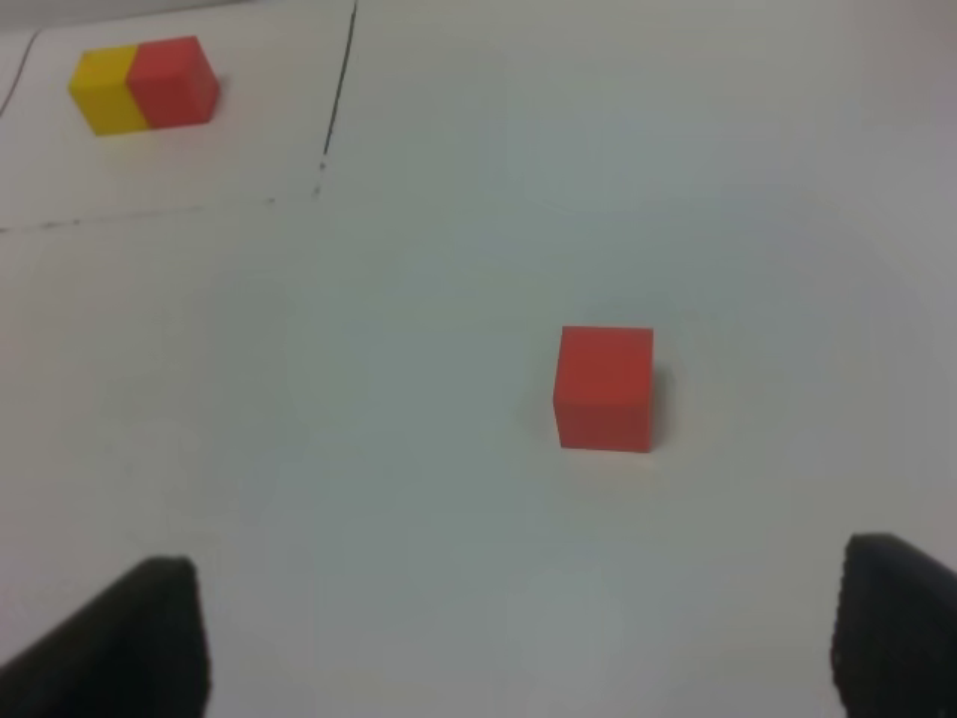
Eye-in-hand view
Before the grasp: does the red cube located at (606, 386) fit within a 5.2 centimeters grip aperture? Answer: yes
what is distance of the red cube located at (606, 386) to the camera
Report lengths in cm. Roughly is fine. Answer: 37 centimeters
